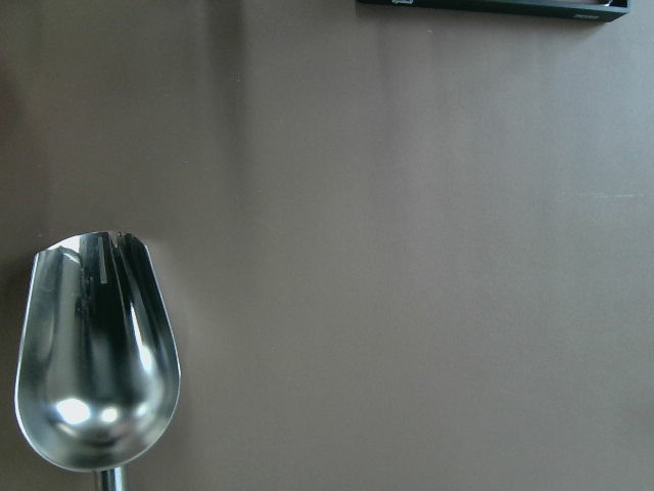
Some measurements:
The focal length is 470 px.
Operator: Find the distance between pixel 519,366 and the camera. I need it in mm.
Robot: Around 371 millimeters.
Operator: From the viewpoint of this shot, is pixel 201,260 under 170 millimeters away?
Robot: No.
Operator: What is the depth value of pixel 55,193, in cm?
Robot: Around 32.1 centimeters.
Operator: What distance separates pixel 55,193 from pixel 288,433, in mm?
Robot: Around 234 millimeters.
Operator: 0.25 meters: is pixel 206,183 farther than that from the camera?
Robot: Yes.
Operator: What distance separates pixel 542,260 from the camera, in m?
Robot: Around 0.372 meters.
